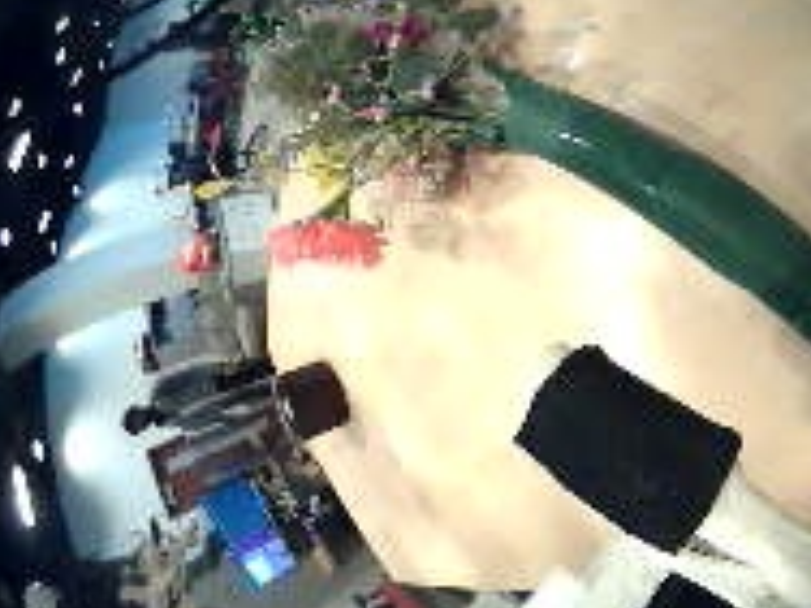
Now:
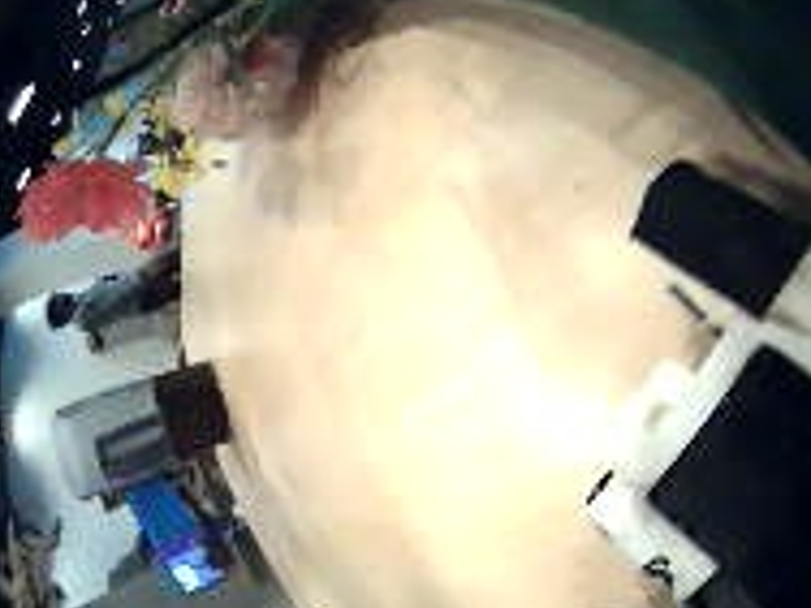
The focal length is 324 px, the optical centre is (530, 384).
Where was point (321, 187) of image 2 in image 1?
[487, 244]
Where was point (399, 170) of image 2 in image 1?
[548, 244]
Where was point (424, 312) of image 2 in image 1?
[569, 313]
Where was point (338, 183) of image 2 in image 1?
[502, 243]
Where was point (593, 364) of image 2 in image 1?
[649, 331]
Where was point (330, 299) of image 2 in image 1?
[499, 308]
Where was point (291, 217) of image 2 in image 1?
[455, 256]
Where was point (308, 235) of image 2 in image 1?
[476, 270]
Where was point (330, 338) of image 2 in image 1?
[498, 329]
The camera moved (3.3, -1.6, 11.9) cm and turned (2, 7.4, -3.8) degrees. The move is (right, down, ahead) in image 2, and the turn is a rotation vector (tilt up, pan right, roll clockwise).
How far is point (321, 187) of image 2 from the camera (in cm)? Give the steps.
Same point in image 1: (487, 244)
Lens distortion: too large to triangulate
Depth by eye ~ 10.9 cm
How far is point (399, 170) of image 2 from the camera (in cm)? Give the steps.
Same point in image 1: (548, 244)
Lens distortion: too large to triangulate
Depth by eye ~ 8.7 cm
